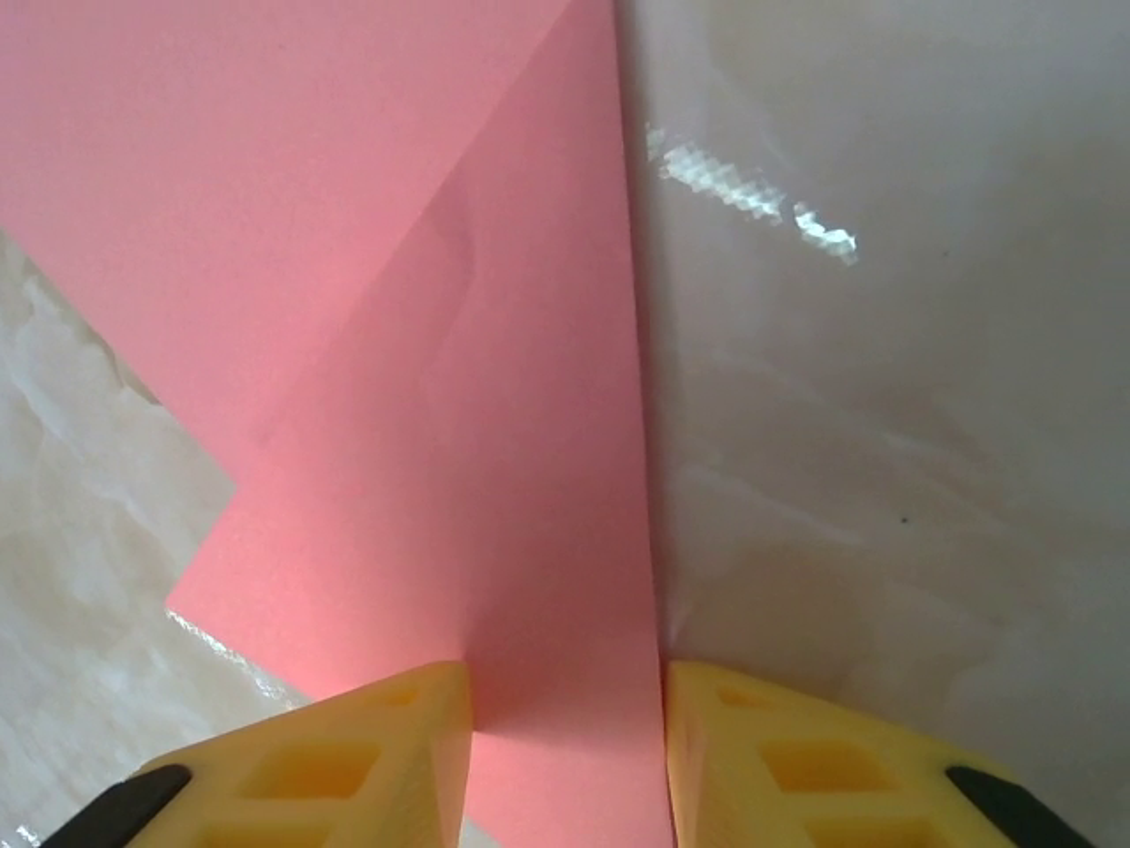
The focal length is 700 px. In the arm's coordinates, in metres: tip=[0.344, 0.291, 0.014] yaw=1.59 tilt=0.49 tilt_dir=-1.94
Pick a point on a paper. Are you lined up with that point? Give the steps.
Paper: at (442, 352)
Spot straight below the gripper: (584, 676)
Offset right in the picture ≈ -0.019 m
Offset up in the picture ≈ 0.044 m
Picture right, in the arm's axes = (cos(yaw), sin(yaw)) = (cos(1.59), sin(1.59)) = (-0.019, 1.000)
Picture up, in the arm's axes = (-sin(yaw), cos(yaw)) = (-1.000, -0.019)
Move = offset right · picture right + offset up · picture up = -0.019 · (-0.019, 1.000) + 0.044 · (-1.000, -0.019) = (-0.044, -0.020) m
New position = tip + move = (0.344, 0.291) + (-0.044, -0.020) = (0.300, 0.271) m
Length of the move = √((-0.044)² + (-0.020)²) = 0.048 m
Lined up (within 0.02 m)? 0.048 ≥ 0.02, so no
